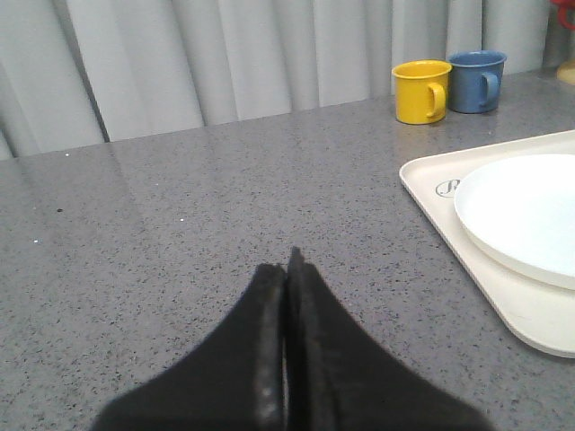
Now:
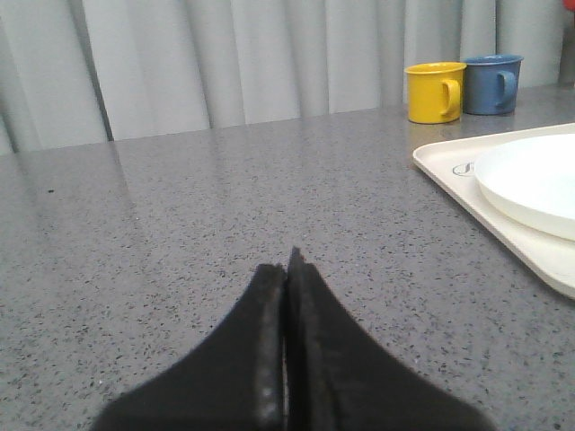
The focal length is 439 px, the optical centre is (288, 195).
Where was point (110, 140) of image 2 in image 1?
[107, 141]
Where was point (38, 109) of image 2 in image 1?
[32, 113]
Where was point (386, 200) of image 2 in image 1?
[375, 225]
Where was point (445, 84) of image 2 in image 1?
[430, 89]
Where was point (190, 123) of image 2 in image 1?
[184, 121]
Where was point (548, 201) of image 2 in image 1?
[519, 231]
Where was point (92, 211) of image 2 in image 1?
[103, 235]
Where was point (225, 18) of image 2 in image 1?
[214, 16]
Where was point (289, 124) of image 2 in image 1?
[281, 120]
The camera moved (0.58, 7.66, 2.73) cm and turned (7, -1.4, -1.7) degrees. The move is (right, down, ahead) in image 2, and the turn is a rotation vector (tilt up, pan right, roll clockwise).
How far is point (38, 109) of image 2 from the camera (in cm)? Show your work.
Same point in image 1: (32, 113)
Lens distortion: small
Corrected for the turn = (32, 113) rotated by (-7, 1.4, 1.7) degrees = (52, 161)
Shift in y = 161 - 109 = 52 px
Pixels from centre = 161 - 195 = -34 px
Depth = (focal length * move down - pixels from centre * move ahead) / shift = (439 * 7.66 - (-34) * 2.73) / 52 = (3362.74 - (-92.82)) / 52 = 3455.56 / 52 = 66.5 cm
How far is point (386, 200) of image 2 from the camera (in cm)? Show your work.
Same point in image 1: (375, 225)
Lens distortion: small
Corrected for the turn = (375, 225) rotated by (-7, 1.4, 1.7) degrees = (386, 283)
Shift in y = 283 - 200 = 83 px
Pixels from centre = 283 - 195 = 88 px
Depth = (focal length * move down - pixels from centre * move ahead) / shift = (439 * 7.66 - 88 * 2.73) / 83 = (3362.74 - 240.24) / 83 = 3122.5 / 83 = 37.6 cm
